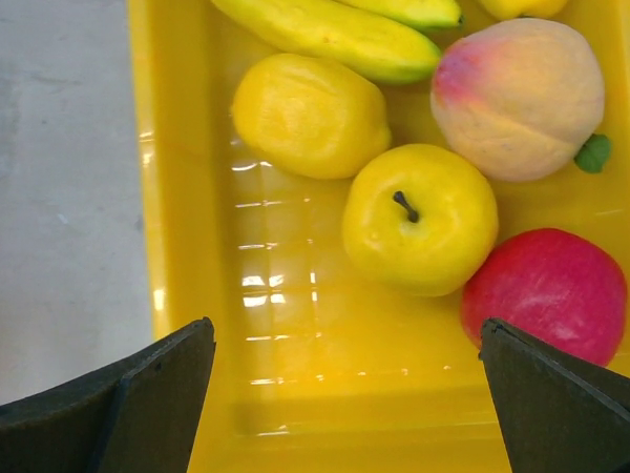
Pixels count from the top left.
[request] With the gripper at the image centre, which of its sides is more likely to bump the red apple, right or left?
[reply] Right
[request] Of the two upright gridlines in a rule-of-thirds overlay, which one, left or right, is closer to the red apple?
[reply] Right
